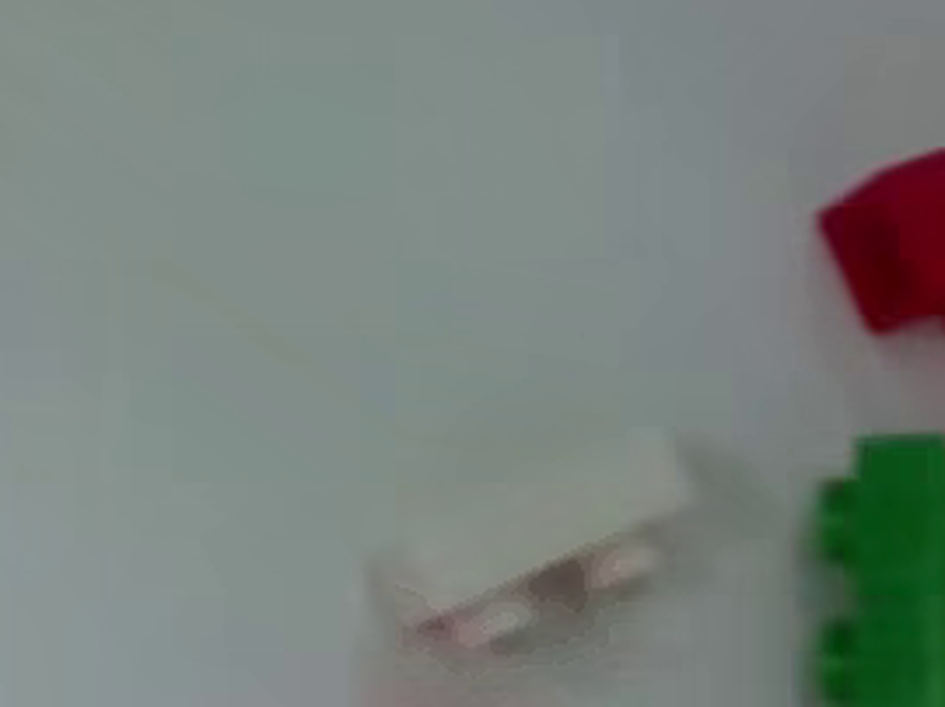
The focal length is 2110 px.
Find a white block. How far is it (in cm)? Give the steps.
Pixel: (463, 575)
Endpoints: (393, 608), (683, 476)
Apparent size = √((683 − 393)² + (608 − 476)²) = 319 px
Physical size ≈ 3.4 cm
Distance = focal length × physical size ÷ apparent size = 2110 × 3.4 ÷ 319 = 22.5 cm
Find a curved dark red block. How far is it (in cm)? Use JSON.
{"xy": [929, 243], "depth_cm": 23.4}
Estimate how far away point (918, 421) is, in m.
0.24
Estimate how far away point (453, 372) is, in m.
0.24
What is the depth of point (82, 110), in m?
0.24
